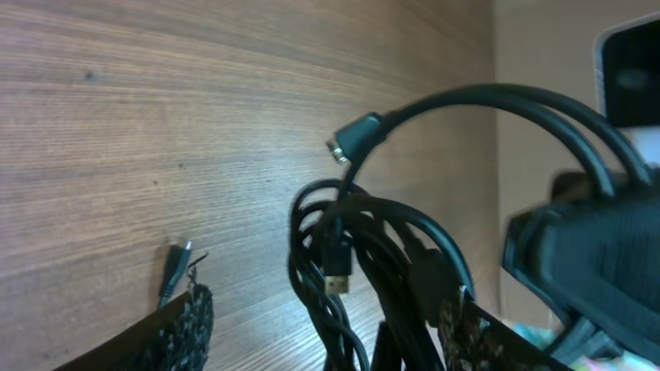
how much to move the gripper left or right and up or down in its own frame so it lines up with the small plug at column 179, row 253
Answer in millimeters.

118 mm to the left; 89 mm down.

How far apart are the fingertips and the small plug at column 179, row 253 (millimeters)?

About 204 mm.

